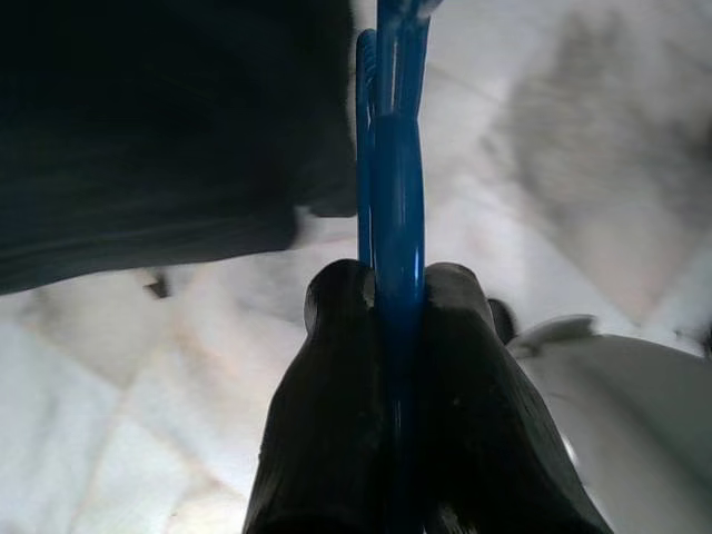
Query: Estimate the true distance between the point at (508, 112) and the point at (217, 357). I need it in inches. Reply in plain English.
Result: From the point at (508, 112) to the point at (217, 357) it is 20.1 inches.
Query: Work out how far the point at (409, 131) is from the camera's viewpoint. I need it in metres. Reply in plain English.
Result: Seen from the camera, the point at (409, 131) lies at a depth of 0.078 metres.
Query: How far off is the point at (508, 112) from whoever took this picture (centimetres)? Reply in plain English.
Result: In this image, the depth of the point at (508, 112) is roughly 56.0 centimetres.
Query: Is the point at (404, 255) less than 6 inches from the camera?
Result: yes
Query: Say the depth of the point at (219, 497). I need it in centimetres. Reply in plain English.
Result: The point at (219, 497) sits 63.1 centimetres from the camera.
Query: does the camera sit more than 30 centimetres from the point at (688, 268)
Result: yes
